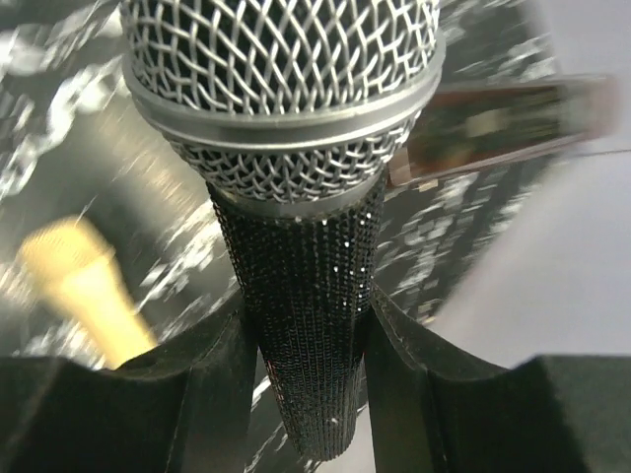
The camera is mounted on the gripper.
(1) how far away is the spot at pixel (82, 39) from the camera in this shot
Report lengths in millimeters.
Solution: 270 mm, roughly.
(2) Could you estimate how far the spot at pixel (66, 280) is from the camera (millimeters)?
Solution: Close to 238 mm.
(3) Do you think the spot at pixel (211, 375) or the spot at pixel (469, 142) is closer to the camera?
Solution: The spot at pixel (211, 375) is in front.
